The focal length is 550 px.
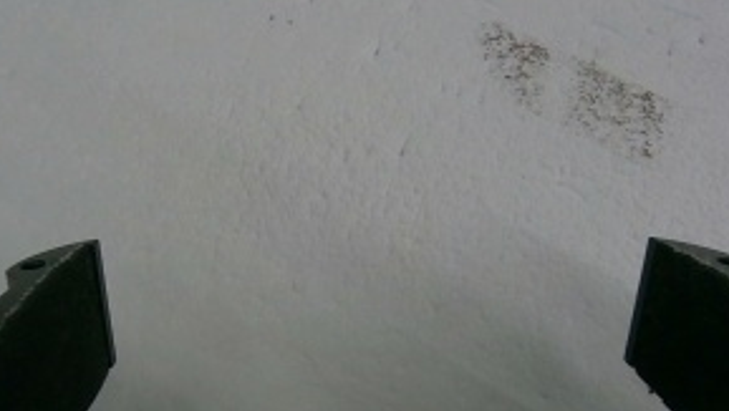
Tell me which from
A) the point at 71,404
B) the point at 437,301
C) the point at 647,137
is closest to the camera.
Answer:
the point at 71,404

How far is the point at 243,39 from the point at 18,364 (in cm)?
11.3

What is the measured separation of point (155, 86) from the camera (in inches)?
5.66

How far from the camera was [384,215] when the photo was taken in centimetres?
12.9

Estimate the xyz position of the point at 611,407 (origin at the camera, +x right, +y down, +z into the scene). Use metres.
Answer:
(0.048, 0.040, 0.110)

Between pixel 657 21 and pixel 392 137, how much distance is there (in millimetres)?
86

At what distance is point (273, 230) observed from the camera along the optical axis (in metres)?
0.12

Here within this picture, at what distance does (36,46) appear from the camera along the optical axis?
0.15 meters

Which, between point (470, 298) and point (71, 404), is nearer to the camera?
point (71, 404)

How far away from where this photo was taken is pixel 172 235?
0.403 ft

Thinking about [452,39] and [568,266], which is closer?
[568,266]

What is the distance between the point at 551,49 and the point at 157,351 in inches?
5.04

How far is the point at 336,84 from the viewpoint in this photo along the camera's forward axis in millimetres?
148

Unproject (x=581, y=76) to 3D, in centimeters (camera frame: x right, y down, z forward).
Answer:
(5.7, -3.4, 15.3)

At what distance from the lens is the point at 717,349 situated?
0.08m

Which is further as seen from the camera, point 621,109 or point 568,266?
point 621,109

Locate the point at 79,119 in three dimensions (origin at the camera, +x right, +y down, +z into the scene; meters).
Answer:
(-0.074, -0.022, 0.137)

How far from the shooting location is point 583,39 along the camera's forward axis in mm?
160

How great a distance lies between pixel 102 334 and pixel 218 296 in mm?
34

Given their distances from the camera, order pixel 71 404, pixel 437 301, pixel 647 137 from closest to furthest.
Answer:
pixel 71 404
pixel 437 301
pixel 647 137

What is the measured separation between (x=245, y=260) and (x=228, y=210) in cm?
1.4

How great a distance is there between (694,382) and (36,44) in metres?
0.17

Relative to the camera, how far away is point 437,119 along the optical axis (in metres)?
0.14
